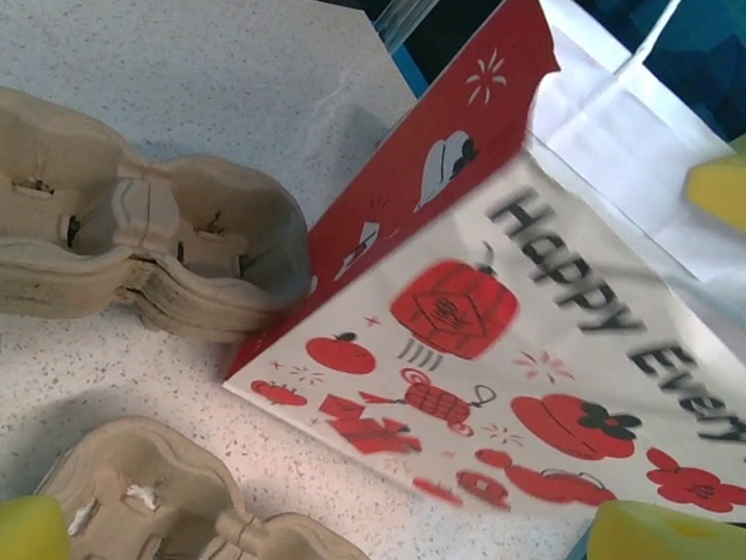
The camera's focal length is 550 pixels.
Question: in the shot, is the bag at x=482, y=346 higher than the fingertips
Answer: Yes.

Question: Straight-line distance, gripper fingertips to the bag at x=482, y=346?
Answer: 156 mm.

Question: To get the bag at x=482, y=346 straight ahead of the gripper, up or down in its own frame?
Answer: Down.

